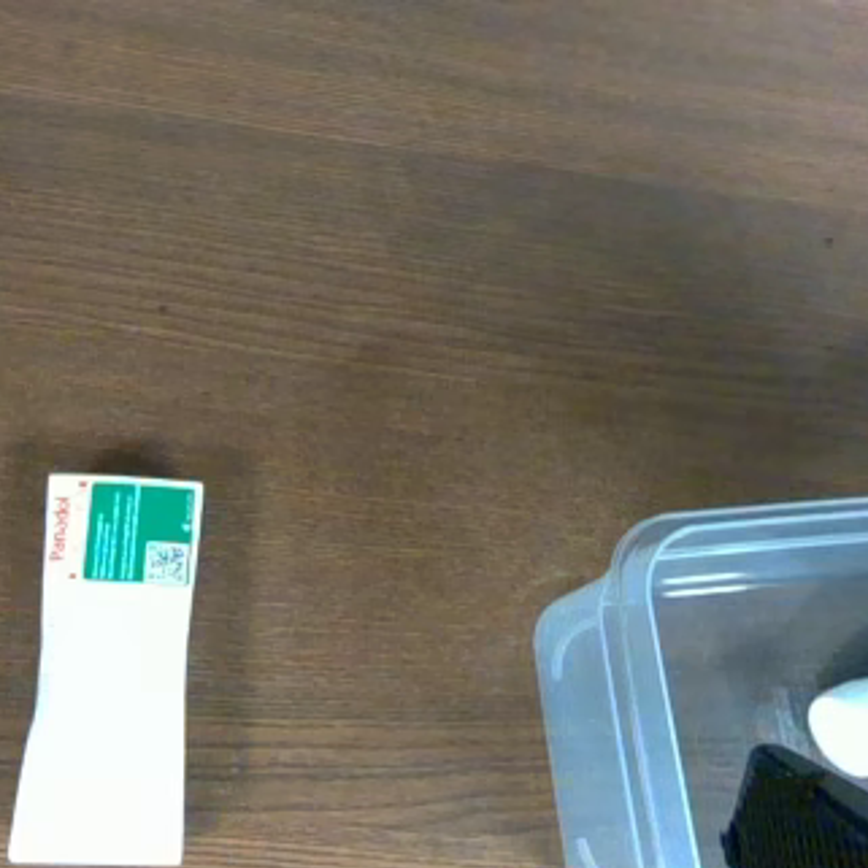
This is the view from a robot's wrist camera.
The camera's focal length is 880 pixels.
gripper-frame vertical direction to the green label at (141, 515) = down
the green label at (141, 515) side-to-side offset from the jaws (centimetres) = left: 5.6
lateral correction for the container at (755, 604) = right
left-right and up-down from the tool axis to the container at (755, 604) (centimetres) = right: 17.0, down: 11.6
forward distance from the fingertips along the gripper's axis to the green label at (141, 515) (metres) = 0.183
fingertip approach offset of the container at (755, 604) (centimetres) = 21.3
